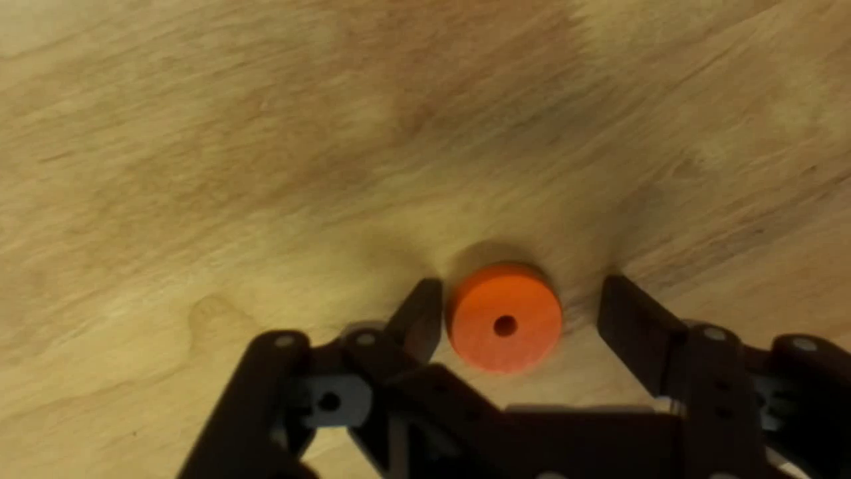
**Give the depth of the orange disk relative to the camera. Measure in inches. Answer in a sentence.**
Seen from the camera, the orange disk lies at a depth of 6.0 inches.

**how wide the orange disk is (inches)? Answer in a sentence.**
The real-world width of the orange disk is close to 1.4 inches.

